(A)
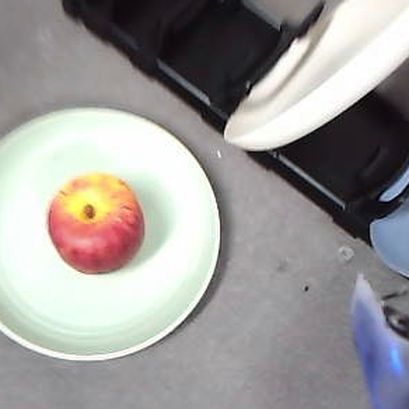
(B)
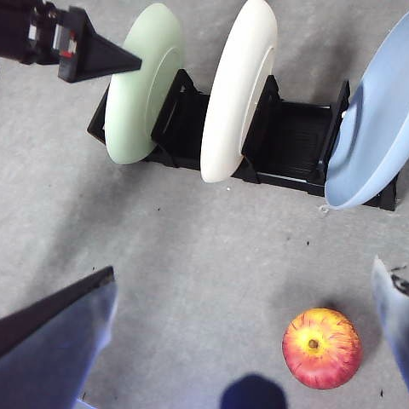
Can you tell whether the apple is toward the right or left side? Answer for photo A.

Left

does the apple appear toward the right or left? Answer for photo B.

Right

